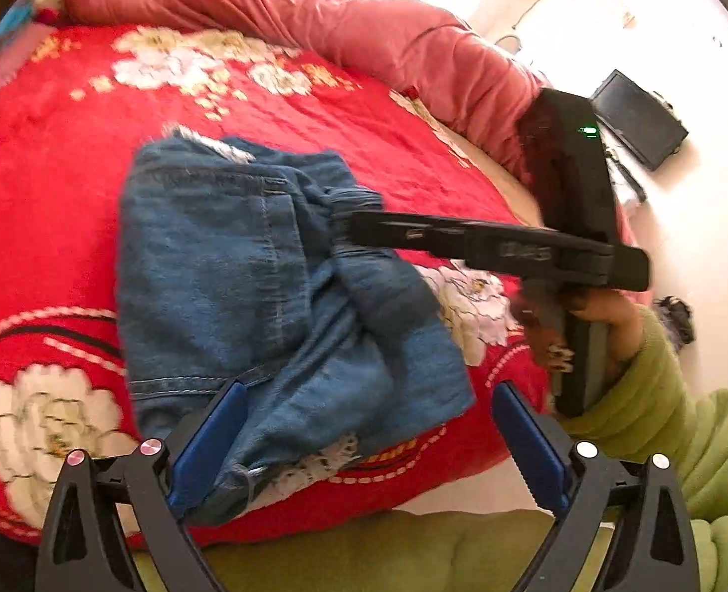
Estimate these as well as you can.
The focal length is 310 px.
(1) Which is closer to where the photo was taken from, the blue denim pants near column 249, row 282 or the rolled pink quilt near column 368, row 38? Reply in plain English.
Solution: Looks like the blue denim pants.
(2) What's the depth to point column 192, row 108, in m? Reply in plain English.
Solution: It's roughly 0.233 m from the lens.
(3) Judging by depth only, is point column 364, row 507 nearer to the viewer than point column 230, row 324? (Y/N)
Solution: N
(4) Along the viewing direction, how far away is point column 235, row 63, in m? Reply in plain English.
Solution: The depth is 0.338 m.
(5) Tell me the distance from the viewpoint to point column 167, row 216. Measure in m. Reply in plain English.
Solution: 0.119 m, roughly.
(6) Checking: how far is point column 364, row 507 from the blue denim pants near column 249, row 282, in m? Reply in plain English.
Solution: They're about 0.136 m apart.
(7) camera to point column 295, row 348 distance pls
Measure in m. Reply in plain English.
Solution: The camera is 0.134 m from point column 295, row 348.
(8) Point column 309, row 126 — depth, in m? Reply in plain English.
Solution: The camera is 0.322 m from point column 309, row 126.
